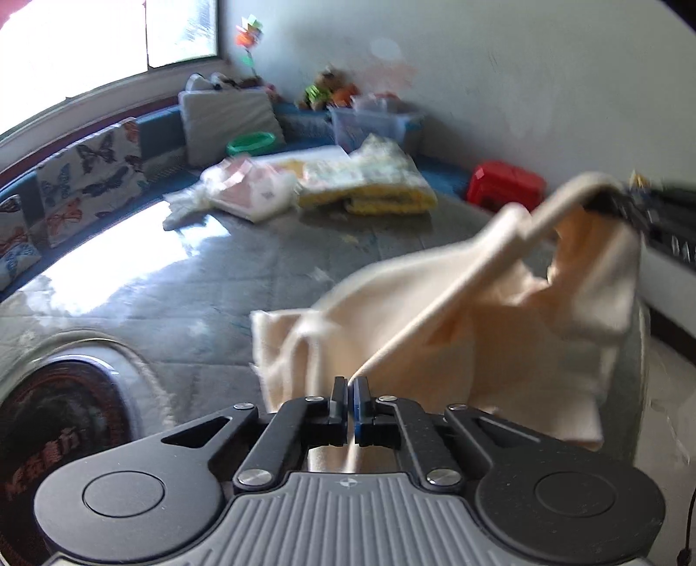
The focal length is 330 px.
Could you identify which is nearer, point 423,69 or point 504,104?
point 504,104

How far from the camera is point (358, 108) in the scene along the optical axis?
1379mm

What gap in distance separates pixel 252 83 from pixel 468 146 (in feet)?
5.318

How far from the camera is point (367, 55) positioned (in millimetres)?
1402

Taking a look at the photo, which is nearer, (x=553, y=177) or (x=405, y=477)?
(x=405, y=477)

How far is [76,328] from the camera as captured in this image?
25.7 centimetres

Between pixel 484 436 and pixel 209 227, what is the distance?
417 millimetres

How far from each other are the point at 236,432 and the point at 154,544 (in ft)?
0.148

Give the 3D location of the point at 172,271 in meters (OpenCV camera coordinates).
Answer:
(-0.202, -0.039, 0.327)

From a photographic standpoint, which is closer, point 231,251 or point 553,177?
point 231,251

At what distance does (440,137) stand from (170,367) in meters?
1.647

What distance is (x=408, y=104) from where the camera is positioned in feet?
4.766

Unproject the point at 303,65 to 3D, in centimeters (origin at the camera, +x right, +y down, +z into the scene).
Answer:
(-30.6, -157.9, 167.8)

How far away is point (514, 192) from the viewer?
3.548ft

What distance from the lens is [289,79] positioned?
1811mm

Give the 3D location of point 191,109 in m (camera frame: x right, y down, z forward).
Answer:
(-0.902, -1.120, 1.430)

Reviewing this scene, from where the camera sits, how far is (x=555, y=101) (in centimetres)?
97.4

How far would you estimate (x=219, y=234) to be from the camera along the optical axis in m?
0.384

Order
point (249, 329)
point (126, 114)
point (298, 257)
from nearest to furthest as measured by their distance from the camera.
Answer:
point (249, 329), point (298, 257), point (126, 114)

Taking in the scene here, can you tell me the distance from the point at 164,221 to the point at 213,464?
1.452 feet

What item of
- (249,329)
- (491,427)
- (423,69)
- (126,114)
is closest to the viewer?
(491,427)

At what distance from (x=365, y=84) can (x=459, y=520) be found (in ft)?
6.479

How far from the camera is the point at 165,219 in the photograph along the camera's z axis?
0.407 metres
